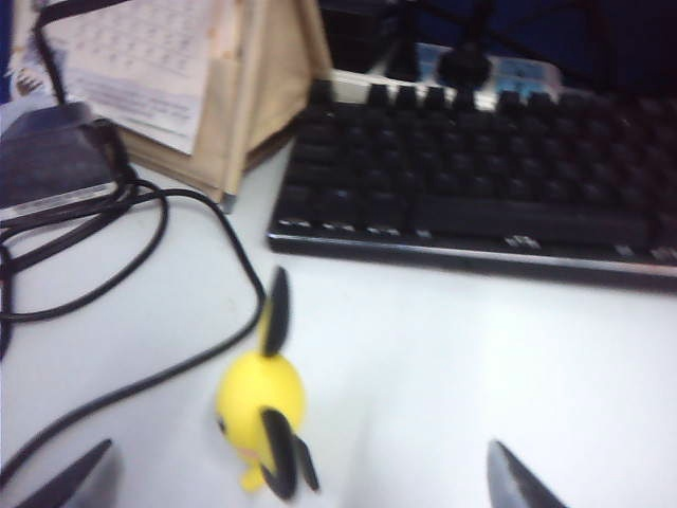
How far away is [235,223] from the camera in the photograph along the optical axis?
0.917 feet

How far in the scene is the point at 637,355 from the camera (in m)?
0.223

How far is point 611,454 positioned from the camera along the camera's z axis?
188 mm

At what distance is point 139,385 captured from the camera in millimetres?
199

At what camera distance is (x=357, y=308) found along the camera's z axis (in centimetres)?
23.6

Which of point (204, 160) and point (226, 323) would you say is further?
point (204, 160)

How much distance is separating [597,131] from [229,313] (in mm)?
233

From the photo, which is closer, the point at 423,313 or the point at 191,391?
the point at 191,391

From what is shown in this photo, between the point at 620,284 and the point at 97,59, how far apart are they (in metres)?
0.328

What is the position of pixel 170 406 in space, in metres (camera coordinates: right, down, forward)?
(-0.071, 0.061, 0.195)

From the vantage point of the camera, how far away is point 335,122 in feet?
0.965

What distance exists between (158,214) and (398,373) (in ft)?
0.554

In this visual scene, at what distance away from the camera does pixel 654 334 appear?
0.763 ft

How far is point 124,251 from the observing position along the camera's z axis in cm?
25.9

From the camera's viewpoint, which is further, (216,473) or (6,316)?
(6,316)

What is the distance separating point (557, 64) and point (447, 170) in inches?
7.82

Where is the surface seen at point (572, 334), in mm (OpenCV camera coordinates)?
(107, 38, 230)

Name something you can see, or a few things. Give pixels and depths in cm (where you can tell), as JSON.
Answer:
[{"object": "beige paper holder", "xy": [244, 86], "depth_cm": 26.2}, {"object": "white counter", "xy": [444, 350], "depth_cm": 22.0}, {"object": "doll", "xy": [266, 406], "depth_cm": 14.3}, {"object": "black cable", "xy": [146, 252]}, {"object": "black keyboard", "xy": [476, 191], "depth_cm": 25.0}]
